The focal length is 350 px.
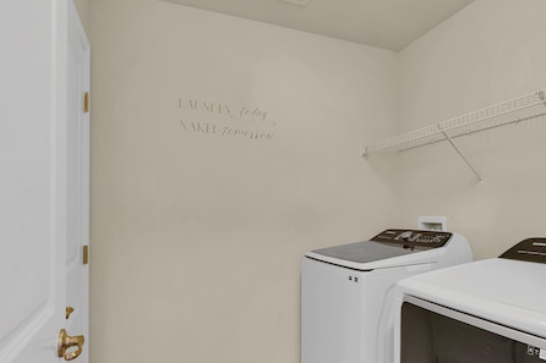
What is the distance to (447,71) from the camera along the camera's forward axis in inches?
88.4

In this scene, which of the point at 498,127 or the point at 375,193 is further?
the point at 375,193

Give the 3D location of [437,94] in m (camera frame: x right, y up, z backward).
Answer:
(1.09, 0.56, -2.31)

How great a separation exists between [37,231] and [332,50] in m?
2.33

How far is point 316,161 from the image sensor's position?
2447 mm

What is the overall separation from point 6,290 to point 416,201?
238cm

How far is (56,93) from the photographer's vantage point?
31.8 inches

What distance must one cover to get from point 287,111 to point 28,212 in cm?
193

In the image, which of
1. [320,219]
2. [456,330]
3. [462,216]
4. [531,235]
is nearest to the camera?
[456,330]

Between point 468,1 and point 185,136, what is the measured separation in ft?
6.04

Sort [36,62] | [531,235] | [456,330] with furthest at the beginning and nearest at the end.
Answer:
1. [531,235]
2. [456,330]
3. [36,62]

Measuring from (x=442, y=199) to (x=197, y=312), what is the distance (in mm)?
1705

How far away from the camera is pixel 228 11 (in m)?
2.30

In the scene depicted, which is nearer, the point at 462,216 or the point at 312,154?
the point at 462,216

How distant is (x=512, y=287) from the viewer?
1096 mm

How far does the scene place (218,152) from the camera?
2.24 meters

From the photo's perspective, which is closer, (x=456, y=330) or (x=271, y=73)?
(x=456, y=330)

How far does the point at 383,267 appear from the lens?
5.40ft

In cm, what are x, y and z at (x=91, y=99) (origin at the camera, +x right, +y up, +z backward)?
(-99, 44, -203)

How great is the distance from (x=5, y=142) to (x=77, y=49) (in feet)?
4.89

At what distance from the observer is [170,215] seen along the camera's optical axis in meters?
2.11

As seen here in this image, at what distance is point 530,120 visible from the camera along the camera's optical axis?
5.58 feet

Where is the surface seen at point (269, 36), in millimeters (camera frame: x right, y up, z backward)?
(-12, 952, -2418)
